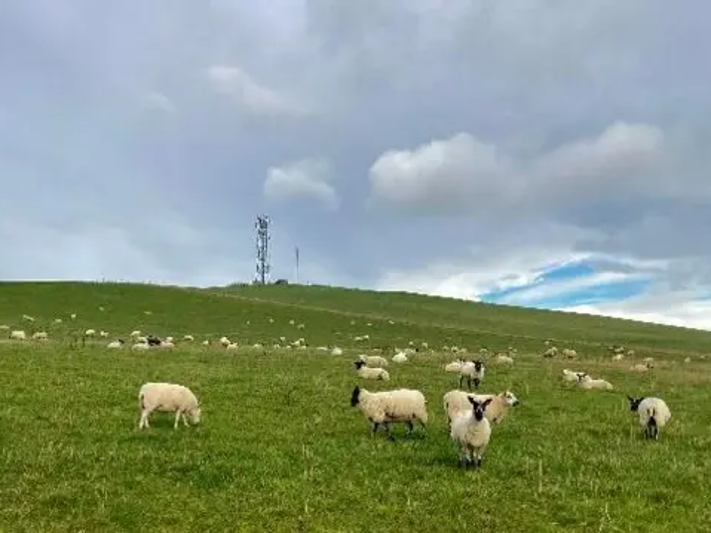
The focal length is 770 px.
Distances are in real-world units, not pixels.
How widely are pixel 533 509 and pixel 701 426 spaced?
12.9 m

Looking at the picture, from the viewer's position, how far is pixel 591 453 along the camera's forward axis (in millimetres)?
18852

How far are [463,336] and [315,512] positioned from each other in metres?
62.2

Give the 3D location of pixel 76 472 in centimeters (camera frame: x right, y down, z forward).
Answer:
(-561, 415, 1540)

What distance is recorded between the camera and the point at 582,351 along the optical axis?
224 feet

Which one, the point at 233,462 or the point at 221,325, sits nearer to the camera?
the point at 233,462

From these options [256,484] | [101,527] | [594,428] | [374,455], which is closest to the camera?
[101,527]

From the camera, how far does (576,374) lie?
36.0 metres

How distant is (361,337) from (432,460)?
48.8 m

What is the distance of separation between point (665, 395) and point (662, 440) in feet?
38.9

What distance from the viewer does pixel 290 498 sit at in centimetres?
1408

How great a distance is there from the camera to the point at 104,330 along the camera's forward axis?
61.0 meters

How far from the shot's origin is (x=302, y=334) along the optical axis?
67094 mm

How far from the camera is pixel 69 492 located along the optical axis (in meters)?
13.9

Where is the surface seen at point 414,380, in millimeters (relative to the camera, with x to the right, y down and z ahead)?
(2578, 4971, 33393)

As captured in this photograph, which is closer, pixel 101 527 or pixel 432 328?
pixel 101 527

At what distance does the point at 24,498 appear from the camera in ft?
44.9

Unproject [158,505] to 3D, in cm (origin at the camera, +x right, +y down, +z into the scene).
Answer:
(-347, 420, 1348)

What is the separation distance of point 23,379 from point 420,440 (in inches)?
600

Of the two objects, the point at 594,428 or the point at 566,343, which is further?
the point at 566,343

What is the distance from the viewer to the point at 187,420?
71.1 ft

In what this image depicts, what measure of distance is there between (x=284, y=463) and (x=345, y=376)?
55.3 ft

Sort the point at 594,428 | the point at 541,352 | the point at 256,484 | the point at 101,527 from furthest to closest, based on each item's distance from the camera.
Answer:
1. the point at 541,352
2. the point at 594,428
3. the point at 256,484
4. the point at 101,527
